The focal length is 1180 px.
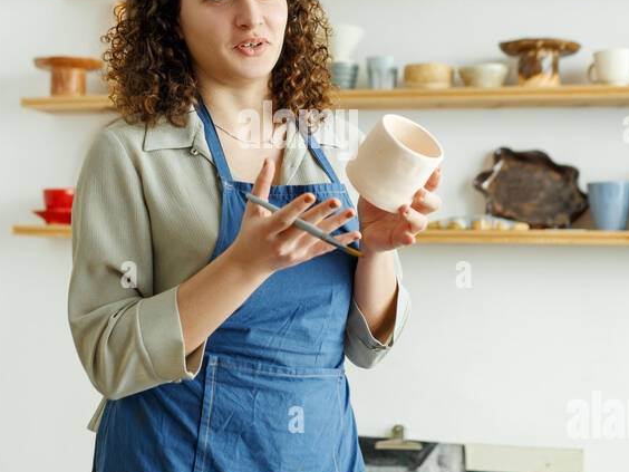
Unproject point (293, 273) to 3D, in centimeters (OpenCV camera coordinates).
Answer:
(-3, 6, 173)

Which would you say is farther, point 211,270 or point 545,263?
point 545,263

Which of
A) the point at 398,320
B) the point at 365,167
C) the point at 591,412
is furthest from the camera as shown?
the point at 591,412

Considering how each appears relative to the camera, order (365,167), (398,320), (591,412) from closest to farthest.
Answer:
(365,167)
(398,320)
(591,412)

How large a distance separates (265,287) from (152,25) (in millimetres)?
467

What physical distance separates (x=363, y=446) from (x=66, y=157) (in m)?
1.14

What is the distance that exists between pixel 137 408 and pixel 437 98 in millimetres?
1462

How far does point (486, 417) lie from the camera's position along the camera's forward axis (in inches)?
120

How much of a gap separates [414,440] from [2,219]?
4.25ft

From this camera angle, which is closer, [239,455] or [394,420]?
[239,455]

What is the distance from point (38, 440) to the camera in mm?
3260

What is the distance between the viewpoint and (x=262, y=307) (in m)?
1.70

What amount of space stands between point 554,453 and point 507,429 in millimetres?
130

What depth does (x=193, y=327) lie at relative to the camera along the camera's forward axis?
5.07ft

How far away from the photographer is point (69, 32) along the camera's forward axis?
3.30 meters

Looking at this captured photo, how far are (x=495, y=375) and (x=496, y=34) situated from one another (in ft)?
2.91

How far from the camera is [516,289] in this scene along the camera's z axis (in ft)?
10.0

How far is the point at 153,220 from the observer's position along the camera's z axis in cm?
171

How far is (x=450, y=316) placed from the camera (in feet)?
10.1

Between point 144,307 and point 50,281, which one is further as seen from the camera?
point 50,281

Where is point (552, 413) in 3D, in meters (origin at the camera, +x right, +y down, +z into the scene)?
(0.60, 0.45, 3.02)

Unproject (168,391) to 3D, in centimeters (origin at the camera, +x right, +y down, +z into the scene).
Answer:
(-21, 22, 168)

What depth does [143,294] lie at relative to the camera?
1.69 metres
